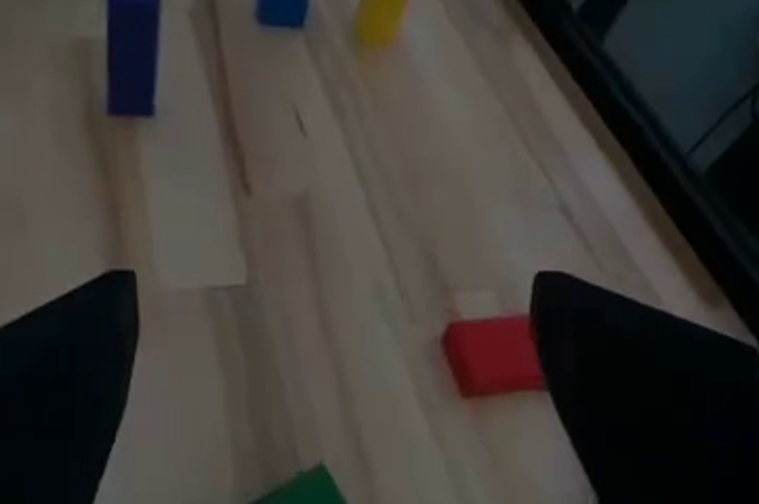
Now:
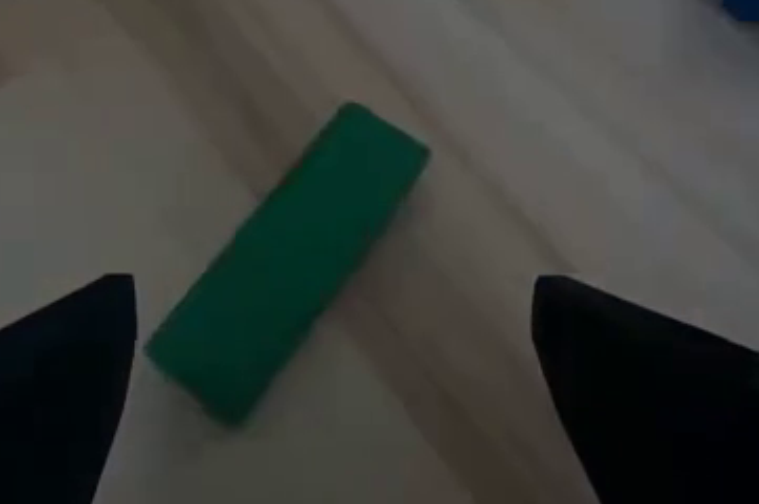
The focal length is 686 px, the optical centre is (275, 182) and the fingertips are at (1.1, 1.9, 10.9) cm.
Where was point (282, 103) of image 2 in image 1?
[285, 443]
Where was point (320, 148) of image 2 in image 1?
[291, 490]
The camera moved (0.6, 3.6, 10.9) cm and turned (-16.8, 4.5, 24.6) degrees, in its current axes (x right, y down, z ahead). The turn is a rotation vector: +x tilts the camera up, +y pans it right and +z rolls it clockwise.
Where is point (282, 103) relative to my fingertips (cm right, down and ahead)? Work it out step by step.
Same point in image 1: (285, 443)
Lens distortion: small
Corrected for the turn = (285, 443) rotated by (16.8, -4.5, -24.6) degrees = (293, 221)
Parallax in y = 221 - 103 = 118 px
Pixels from centre = 221 - 182 = 39 px
Depth = (focal length · move down - pixels from centre · move ahead) / parallax = (686 · 3.6 - 39 · 10.9) / 118 = (2469.6 - 425.1) / 118 = 2044.5 / 118 = 17.3 cm
Right of the camera = (x - centre x) · depth / focal length = (282 - 275) · 17.3 / 686 = 0.2 cm
Down from the camera = (y - centre y) · depth / focal length = (103 - 182) · 17.3 / 686 = -2.0 cm
Offset = (right, down, depth) - fingertips = (0.2, -2.0, 17.3) - (1.1, 1.9, 10.9) = (-0.9, -3.9, 6.4) cm
Between the fingers? no
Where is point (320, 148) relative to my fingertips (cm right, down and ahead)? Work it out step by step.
Same point in image 1: (291, 490)
Lens distortion: small
Corrected for the turn = (291, 490) rotated by (16.8, -4.5, -24.6) degrees = (315, 255)
Parallax in y = 255 - 148 = 107 px
Pixels from centre = 255 - 182 = 73 px
Depth = (focal length · move down - pixels from centre · move ahead) / parallax = (686 · 3.6 - 73 · 10.9) / 107 = (2469.6 - 795.7) / 107 = 1673.9 / 107 = 15.6 cm
Right of the camera = (x - centre x) · depth / focal length = (320 - 275) · 15.6 / 686 = 1.0 cm
Down from the camera = (y - centre y) · depth / focal length = (148 - 182) · 15.6 / 686 = -0.8 cm
Offset = (right, down, depth) - fingertips = (1.0, -0.8, 15.6) - (1.1, 1.9, 10.9) = (-0.1, -2.7, 4.7) cm
Between the fingers? no
